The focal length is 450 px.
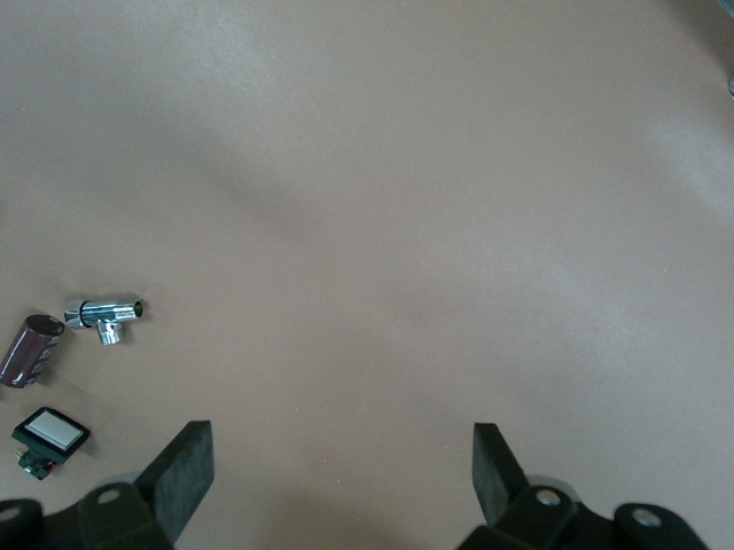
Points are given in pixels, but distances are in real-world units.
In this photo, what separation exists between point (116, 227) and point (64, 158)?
6.8 centimetres

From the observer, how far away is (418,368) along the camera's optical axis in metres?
0.408

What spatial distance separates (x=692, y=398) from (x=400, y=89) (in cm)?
39.0

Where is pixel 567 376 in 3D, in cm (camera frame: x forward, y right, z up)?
(41.1, 18.2, -9.0)

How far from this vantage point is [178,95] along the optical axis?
0.358m

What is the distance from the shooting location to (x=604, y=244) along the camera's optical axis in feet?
1.263

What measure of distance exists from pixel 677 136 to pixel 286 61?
327 millimetres

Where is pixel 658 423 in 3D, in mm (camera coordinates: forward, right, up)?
(422, 276, -138)

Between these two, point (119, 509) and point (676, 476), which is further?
point (676, 476)

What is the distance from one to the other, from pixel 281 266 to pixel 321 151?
0.103 m

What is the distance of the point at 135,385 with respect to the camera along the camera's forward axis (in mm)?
411

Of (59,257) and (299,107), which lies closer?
(299,107)

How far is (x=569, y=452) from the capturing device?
42.8cm

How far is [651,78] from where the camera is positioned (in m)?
0.357

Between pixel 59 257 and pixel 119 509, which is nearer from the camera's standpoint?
pixel 119 509

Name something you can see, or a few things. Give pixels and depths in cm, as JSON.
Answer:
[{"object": "dark brown cylinder", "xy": [30, 352], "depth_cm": 37.9}, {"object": "chrome fitting", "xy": [104, 315], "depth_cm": 37.7}]

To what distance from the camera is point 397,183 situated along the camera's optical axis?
37.3cm

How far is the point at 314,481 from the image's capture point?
0.433m
